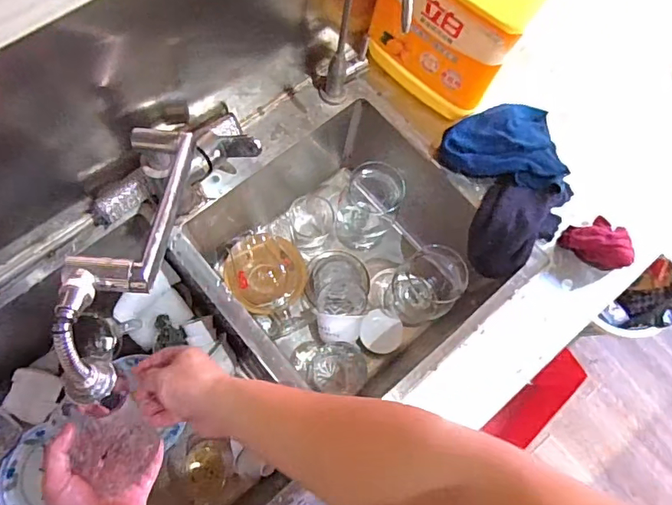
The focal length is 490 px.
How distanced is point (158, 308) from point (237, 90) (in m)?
0.350

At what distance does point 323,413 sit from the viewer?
40.9cm

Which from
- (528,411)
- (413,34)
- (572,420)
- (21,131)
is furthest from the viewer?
(572,420)

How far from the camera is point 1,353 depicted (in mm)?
680

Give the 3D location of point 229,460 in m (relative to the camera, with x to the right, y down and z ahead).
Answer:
(-0.150, 0.292, 0.681)

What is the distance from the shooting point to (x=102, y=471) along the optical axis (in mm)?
467

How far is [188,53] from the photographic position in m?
0.777

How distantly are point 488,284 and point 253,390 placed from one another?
43.7 cm

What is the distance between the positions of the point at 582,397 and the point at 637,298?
333mm

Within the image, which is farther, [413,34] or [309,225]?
[309,225]

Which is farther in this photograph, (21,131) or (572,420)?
(572,420)

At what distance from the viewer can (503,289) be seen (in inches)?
25.96

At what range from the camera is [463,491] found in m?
0.324

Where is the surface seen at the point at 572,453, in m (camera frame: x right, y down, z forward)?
(0.672, 0.577, 1.468)

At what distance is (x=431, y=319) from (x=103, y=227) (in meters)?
0.508

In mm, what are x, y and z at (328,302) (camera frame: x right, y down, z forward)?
(-14, 83, 816)

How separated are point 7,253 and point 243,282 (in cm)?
32.7

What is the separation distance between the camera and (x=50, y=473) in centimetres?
44.4

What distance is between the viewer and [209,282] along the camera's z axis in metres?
0.612

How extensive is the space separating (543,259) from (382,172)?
279 mm

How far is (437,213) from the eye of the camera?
856mm

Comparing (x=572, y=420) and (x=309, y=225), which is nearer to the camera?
(x=309, y=225)

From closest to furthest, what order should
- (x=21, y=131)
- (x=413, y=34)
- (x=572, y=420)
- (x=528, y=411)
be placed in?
1. (x=413, y=34)
2. (x=21, y=131)
3. (x=528, y=411)
4. (x=572, y=420)
